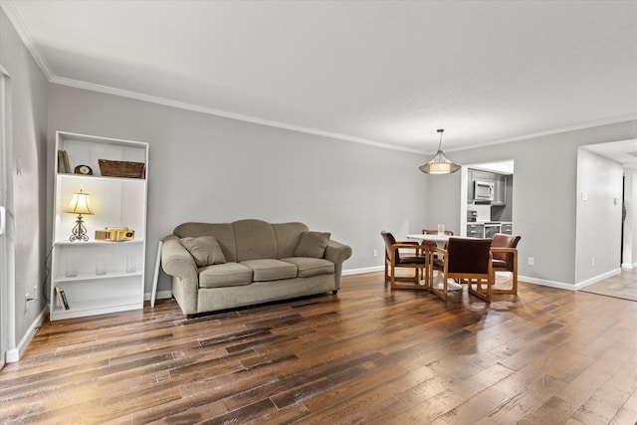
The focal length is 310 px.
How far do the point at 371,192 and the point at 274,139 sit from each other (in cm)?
214

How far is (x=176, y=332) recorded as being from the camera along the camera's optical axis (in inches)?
112

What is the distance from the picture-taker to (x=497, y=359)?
243 centimetres

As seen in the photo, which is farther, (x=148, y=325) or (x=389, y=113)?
(x=389, y=113)

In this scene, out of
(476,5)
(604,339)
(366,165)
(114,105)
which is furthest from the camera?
(366,165)

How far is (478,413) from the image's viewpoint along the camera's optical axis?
1775mm

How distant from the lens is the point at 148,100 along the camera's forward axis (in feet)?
12.5

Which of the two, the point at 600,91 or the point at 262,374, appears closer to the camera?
the point at 262,374

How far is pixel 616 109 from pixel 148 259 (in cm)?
611

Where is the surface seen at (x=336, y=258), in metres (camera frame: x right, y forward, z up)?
(0.25, 4.20, -0.62)

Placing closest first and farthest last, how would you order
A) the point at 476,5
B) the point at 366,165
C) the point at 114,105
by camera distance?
1. the point at 476,5
2. the point at 114,105
3. the point at 366,165

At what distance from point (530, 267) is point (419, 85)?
384 centimetres

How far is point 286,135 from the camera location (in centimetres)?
490

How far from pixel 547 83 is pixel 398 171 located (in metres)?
3.25

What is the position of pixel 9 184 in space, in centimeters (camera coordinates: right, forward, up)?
(-218, 220, 20)

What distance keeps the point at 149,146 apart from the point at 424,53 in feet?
10.6

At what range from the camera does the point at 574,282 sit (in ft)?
15.4

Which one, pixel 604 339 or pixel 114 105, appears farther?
pixel 114 105

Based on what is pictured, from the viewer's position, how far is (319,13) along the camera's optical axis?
2129 millimetres

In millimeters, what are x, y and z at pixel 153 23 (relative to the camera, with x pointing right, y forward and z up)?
(-1212, 2301, 1391)

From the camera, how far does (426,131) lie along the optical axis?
201 inches

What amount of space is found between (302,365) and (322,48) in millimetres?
2500

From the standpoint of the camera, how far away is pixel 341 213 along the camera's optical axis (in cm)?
550
